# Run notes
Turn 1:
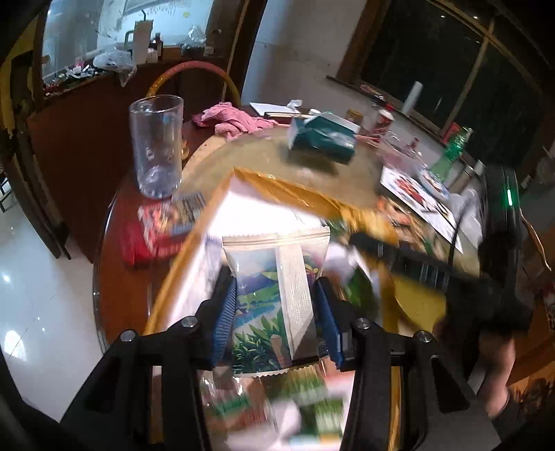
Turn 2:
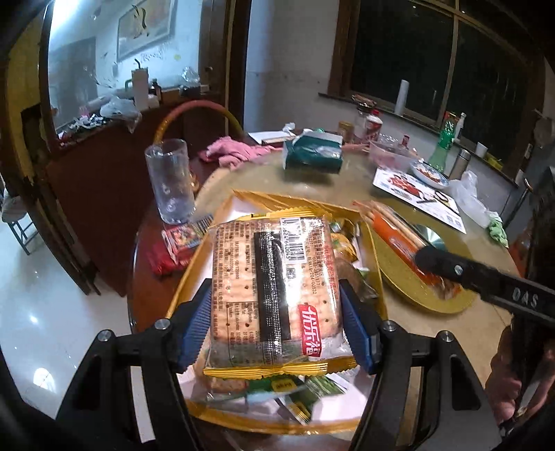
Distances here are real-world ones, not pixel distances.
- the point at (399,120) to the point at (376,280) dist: 155.1 centimeters
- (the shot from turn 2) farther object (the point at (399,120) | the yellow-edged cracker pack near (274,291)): the point at (399,120)
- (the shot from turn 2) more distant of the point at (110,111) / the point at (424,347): the point at (110,111)
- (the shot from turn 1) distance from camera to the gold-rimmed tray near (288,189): 28.1 centimeters
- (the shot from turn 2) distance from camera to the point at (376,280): 24.1 centimeters
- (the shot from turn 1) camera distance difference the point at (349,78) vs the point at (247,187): 92.2 centimeters
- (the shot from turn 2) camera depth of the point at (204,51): 109.2 centimeters
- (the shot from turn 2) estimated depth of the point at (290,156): 47.2 centimeters
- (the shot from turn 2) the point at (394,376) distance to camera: 4.7 centimeters
